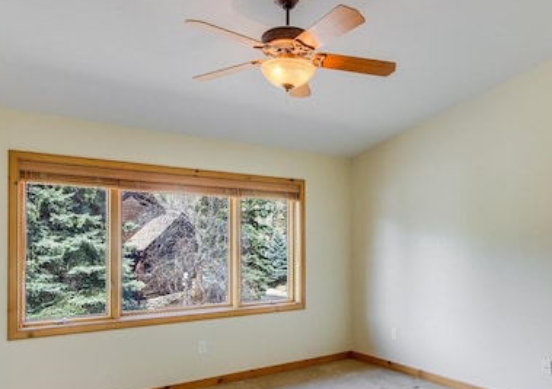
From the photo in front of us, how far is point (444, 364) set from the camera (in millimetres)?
4270

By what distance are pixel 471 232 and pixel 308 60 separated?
2.58m

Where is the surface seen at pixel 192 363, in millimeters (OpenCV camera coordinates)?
(-752, 1548, 4309)

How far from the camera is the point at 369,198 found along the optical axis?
524cm

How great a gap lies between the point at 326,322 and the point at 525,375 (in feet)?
7.02

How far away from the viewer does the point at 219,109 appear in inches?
159

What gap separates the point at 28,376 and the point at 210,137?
2446 millimetres

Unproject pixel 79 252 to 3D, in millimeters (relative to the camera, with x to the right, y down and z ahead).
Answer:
(-1579, 479, 3936)

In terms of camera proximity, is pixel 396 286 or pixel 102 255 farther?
pixel 396 286

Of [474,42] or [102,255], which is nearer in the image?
[474,42]

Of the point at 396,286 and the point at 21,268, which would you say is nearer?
the point at 21,268

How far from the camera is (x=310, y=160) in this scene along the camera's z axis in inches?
207

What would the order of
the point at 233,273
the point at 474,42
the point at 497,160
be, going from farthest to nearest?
1. the point at 233,273
2. the point at 497,160
3. the point at 474,42

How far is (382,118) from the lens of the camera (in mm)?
4467

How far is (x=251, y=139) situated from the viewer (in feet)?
15.4

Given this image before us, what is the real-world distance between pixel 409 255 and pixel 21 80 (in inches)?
142

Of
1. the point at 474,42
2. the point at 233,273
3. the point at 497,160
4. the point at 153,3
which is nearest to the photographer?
the point at 153,3

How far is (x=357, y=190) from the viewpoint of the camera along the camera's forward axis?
213 inches

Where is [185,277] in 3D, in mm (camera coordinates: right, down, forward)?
(-840, 787, 4490)

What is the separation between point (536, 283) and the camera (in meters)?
3.59

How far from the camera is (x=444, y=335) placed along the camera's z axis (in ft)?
14.1

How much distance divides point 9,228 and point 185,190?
142 cm

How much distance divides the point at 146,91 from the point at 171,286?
1.78 m
